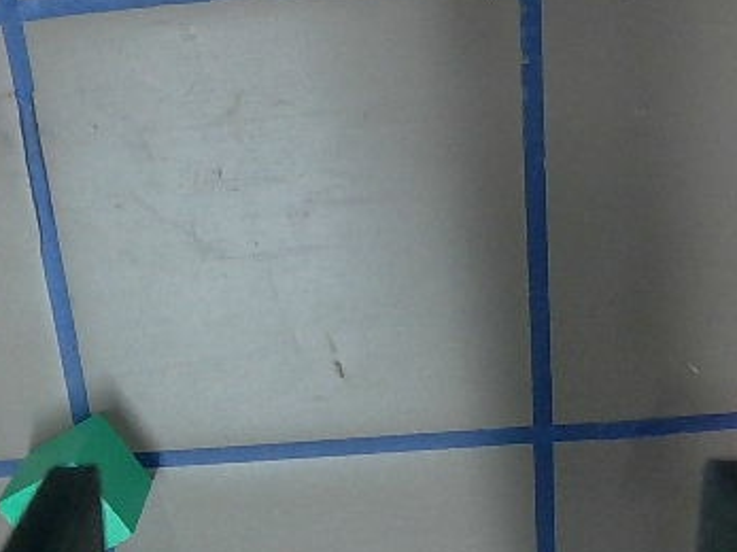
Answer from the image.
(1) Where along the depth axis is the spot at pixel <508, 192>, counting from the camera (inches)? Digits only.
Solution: 18.8
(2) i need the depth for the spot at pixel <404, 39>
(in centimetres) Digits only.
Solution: 45.4
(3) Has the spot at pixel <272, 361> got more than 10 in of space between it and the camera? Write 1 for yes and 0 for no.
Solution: 1
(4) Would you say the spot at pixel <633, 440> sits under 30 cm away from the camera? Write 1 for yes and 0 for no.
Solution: 0
